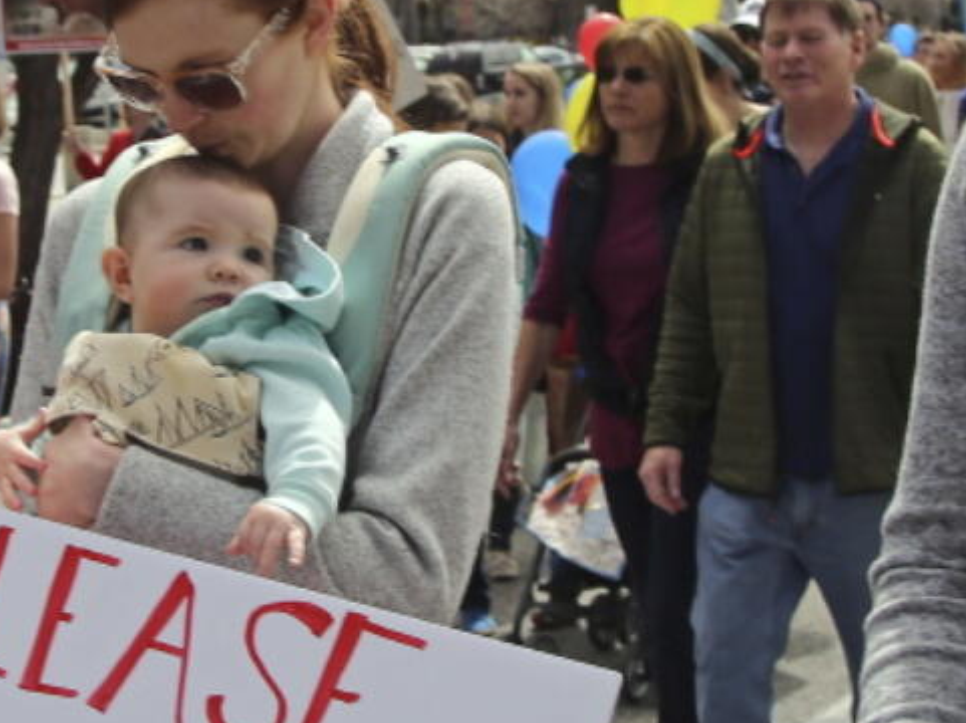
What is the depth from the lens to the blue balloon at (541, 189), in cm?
857.8
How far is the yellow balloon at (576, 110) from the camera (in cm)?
772.1
